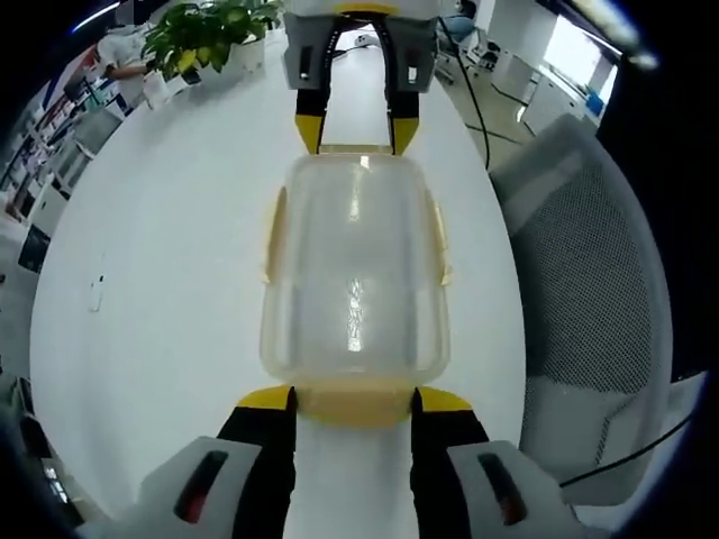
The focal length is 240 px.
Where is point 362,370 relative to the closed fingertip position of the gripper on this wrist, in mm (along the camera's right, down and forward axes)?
(7, 16, 39)

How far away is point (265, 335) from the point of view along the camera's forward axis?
191mm

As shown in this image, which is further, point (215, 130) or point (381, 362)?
point (215, 130)

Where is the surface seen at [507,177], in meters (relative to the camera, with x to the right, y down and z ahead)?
(0.218, -0.144, 0.271)

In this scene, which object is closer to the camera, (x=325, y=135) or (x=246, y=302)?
(x=246, y=302)

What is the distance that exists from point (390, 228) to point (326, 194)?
2.49 inches

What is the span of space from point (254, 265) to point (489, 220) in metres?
0.275

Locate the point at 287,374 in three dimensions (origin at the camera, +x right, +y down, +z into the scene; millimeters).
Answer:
(-53, 74, 167)

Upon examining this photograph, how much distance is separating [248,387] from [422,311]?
166 millimetres

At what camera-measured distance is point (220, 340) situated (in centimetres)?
19.6

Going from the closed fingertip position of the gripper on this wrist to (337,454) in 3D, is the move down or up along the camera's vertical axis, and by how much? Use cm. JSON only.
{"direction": "down", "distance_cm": 10.2}

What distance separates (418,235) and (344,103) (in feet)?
1.043

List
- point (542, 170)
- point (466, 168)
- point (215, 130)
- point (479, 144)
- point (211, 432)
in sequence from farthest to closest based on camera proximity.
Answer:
point (479, 144) > point (215, 130) > point (466, 168) > point (542, 170) > point (211, 432)

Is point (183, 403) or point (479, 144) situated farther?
point (479, 144)

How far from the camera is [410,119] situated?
14.7cm

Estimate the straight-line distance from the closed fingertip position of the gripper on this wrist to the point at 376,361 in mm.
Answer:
47

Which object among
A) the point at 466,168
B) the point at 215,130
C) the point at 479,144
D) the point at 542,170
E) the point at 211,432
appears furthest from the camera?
the point at 479,144

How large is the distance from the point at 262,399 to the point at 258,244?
0.586ft

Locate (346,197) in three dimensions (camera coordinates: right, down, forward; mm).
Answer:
(-9, -70, 199)

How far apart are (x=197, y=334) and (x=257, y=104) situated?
0.424 metres

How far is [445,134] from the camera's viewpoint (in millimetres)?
318

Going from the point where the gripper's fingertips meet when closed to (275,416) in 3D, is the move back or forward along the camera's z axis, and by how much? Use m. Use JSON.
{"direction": "back", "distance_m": 0.044}

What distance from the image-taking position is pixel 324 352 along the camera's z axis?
0.550 ft

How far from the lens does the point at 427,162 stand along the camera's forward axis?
28.6cm

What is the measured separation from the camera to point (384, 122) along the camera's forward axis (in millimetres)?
318

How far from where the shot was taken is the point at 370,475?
15.7cm

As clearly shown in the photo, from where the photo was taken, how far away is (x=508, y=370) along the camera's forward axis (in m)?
0.193
